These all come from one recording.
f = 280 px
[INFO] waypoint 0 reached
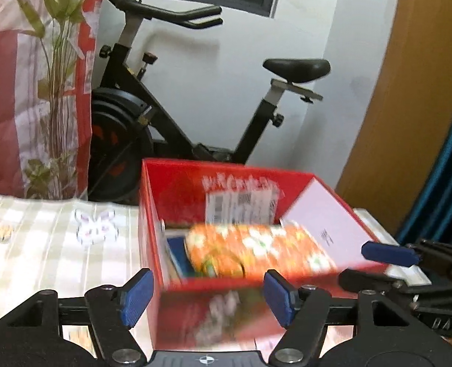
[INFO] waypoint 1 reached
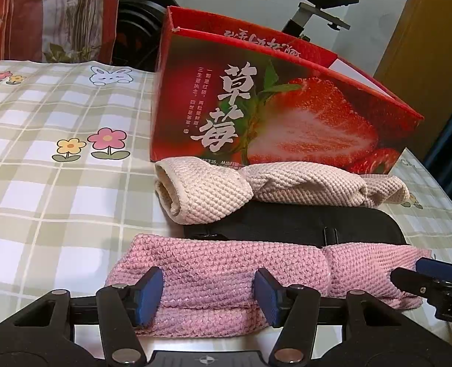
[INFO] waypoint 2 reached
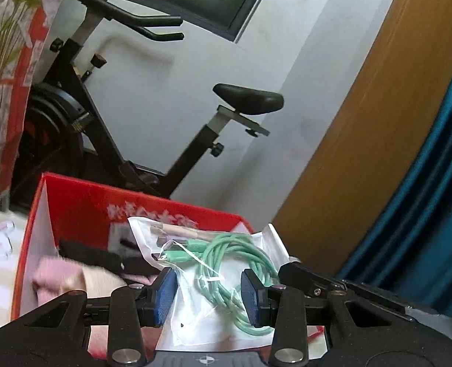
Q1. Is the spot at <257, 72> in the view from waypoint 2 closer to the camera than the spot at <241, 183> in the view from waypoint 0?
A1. No

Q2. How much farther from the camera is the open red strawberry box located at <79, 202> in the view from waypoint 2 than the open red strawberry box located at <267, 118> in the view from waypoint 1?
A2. 6.4 centimetres

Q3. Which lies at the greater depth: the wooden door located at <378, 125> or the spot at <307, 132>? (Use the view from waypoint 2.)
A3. The spot at <307, 132>

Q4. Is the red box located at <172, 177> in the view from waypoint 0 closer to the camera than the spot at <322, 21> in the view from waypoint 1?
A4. Yes

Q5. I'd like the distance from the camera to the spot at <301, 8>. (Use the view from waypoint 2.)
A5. 105.4 centimetres

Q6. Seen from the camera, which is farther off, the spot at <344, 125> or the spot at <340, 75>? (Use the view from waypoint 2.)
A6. The spot at <340, 75>

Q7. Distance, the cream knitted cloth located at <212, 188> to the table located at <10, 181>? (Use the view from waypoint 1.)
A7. 17.8 centimetres

